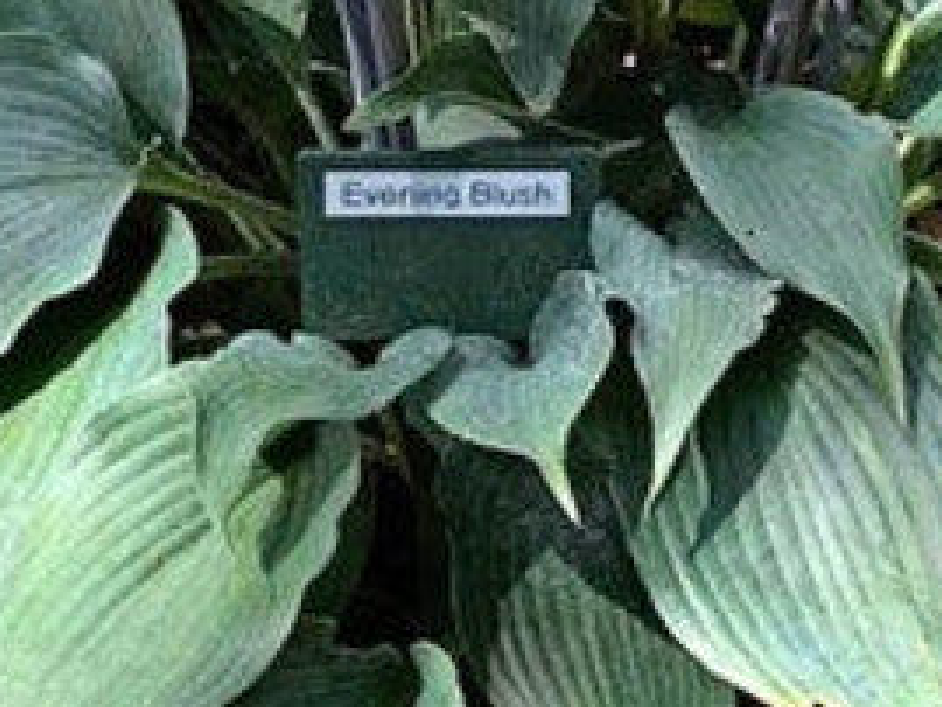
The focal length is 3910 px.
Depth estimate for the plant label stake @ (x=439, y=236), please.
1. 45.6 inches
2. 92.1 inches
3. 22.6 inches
1.
